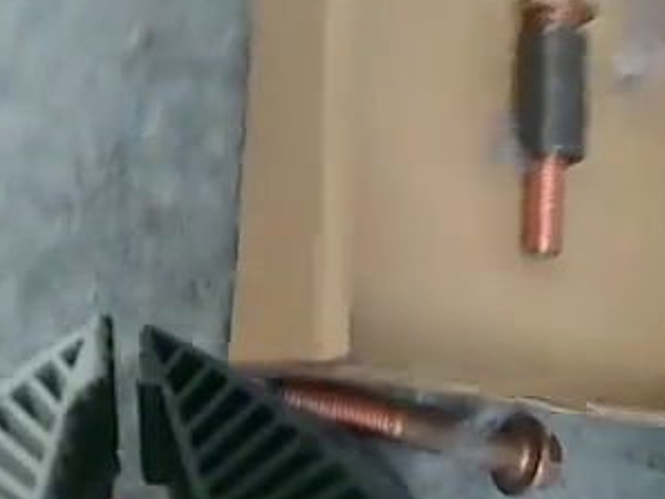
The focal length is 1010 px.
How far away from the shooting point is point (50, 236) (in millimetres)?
205

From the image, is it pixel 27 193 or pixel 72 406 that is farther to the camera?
pixel 27 193

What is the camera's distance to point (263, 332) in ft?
0.69

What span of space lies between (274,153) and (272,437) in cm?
11.9

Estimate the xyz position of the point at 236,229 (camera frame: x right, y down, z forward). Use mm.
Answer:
(-22, -5, 226)

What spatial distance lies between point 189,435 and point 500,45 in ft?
0.63

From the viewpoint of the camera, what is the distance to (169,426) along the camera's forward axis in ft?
0.37

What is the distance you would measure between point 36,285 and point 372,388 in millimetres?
77

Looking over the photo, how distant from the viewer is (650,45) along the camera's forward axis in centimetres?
30.3

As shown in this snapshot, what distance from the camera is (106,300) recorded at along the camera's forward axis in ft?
0.68

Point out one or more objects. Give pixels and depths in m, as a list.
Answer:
- cardboard box (294,101): 0.215 m

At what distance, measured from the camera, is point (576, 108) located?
0.27 meters

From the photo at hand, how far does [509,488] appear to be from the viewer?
245 millimetres

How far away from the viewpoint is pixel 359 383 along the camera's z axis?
0.22 meters

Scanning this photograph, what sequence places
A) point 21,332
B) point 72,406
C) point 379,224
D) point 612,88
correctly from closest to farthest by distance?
point 72,406 → point 21,332 → point 379,224 → point 612,88

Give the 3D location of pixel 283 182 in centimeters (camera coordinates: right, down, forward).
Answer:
(-1.0, -1.4, 21.4)

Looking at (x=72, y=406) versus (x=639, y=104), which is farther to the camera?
(x=639, y=104)
